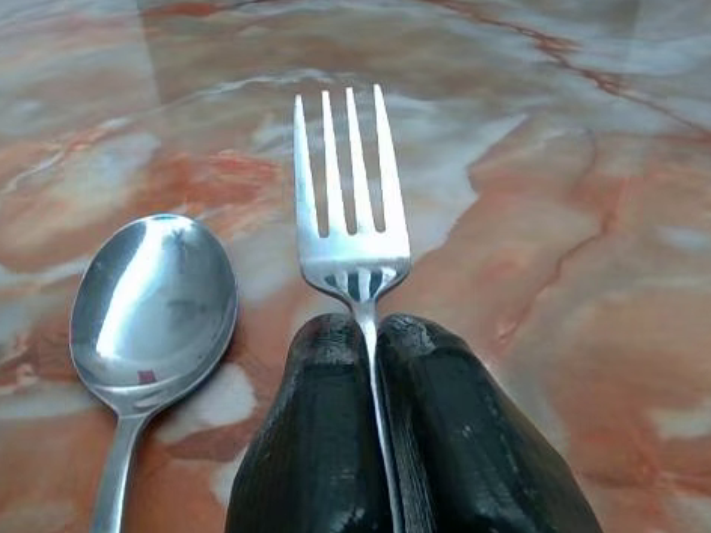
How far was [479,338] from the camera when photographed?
0.492 ft

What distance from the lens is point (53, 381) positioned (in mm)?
142

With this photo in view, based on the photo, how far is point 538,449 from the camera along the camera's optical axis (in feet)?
0.23

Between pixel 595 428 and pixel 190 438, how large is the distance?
0.280ft

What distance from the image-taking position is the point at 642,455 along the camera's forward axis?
123 mm

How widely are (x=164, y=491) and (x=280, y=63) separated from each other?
265 mm

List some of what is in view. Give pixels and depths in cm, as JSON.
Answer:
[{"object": "fork", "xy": [354, 249], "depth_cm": 13.6}, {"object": "spoon", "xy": [148, 315], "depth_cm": 13.2}]

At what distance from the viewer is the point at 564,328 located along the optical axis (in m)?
0.15

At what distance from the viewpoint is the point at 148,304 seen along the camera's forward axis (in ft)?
0.44

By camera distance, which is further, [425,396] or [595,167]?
[595,167]

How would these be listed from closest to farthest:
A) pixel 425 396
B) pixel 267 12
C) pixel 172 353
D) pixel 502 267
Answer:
1. pixel 425 396
2. pixel 172 353
3. pixel 502 267
4. pixel 267 12

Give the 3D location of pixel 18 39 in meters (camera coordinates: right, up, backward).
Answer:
(-0.239, 0.161, -0.412)

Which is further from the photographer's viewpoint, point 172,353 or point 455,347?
point 172,353

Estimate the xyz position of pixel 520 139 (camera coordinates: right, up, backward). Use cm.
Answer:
(6.2, 4.9, -24.0)

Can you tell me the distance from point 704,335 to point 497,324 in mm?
48

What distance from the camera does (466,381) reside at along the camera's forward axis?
0.07 meters

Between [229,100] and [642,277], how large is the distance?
201 millimetres

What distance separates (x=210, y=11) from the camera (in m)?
0.44
